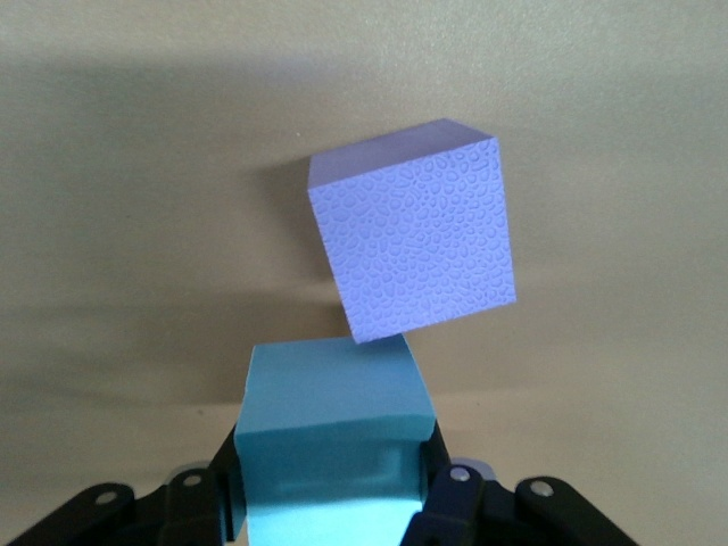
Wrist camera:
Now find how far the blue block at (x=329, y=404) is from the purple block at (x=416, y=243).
5.8 cm

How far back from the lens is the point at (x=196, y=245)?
19.8 cm

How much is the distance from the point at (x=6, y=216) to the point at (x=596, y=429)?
33.4 cm

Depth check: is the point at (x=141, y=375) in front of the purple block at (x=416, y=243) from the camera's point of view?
nope

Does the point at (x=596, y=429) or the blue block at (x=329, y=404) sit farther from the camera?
the point at (x=596, y=429)

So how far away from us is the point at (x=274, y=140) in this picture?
18.1 cm

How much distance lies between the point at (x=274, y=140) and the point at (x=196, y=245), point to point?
6.0 cm

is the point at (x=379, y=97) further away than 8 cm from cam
yep

